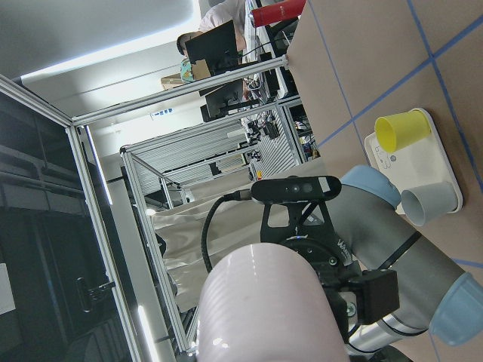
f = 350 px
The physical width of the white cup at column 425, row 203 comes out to 6.5 cm.
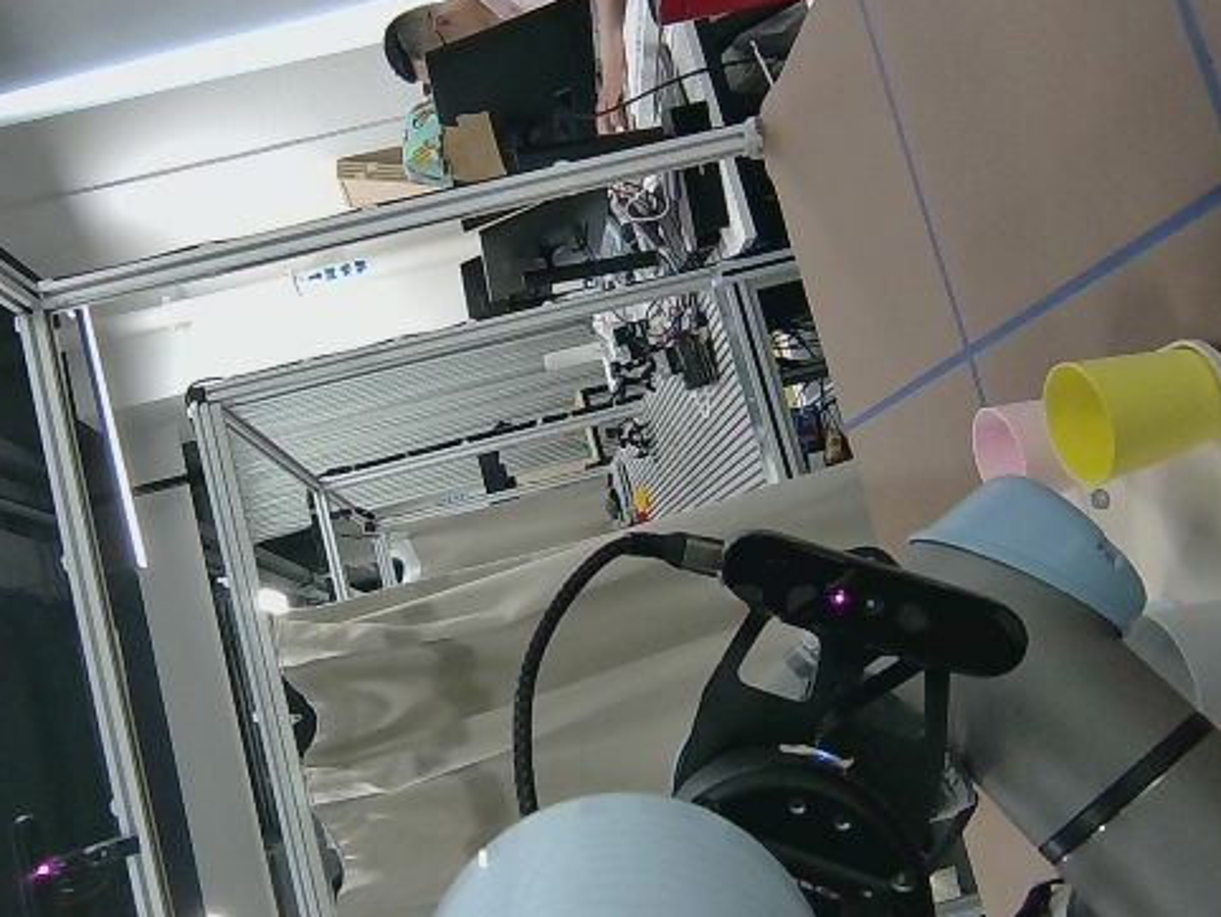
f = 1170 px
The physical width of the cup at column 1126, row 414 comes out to 6.3 cm.
